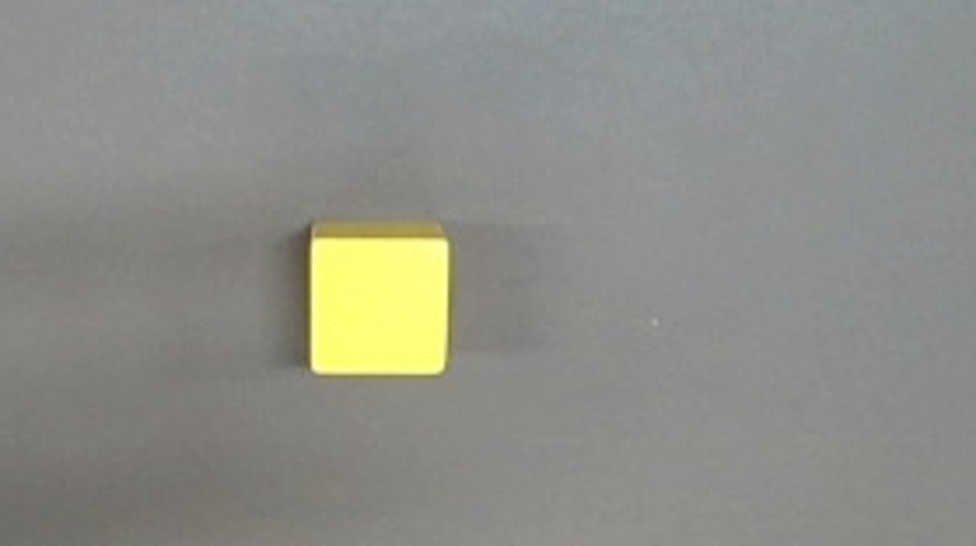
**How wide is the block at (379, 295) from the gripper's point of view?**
2.1 in

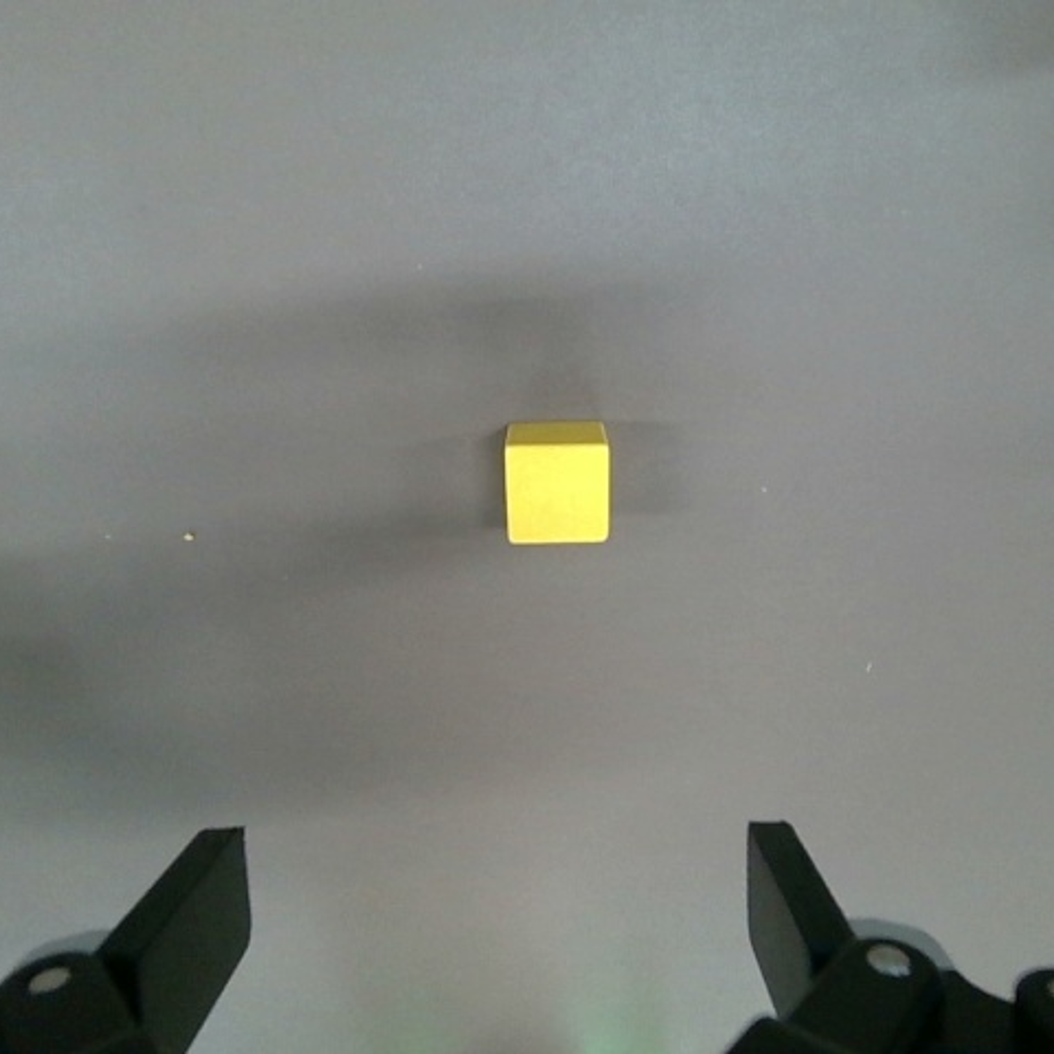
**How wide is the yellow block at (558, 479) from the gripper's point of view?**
2.0 in

